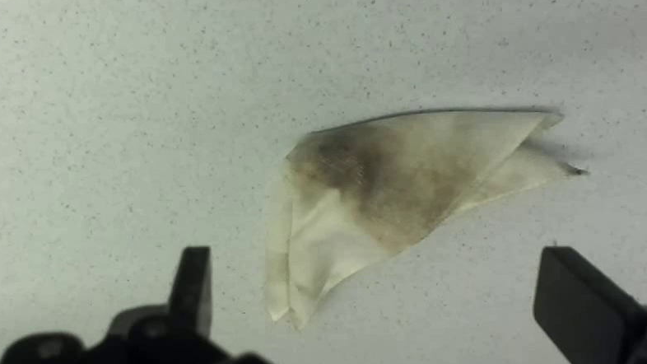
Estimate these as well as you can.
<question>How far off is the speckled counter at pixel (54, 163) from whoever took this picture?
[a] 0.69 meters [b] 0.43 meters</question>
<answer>b</answer>
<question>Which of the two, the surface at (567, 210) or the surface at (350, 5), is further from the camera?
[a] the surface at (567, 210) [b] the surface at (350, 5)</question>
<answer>a</answer>
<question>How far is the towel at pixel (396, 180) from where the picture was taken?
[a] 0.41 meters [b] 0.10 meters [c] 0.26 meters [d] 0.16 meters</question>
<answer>a</answer>
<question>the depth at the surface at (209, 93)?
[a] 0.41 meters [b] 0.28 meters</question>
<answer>a</answer>
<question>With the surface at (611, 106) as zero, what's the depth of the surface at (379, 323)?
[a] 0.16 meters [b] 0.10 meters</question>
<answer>b</answer>
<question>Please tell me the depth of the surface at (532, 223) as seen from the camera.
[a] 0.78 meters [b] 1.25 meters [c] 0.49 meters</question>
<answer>c</answer>
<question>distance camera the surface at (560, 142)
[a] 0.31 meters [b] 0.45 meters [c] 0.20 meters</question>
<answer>b</answer>
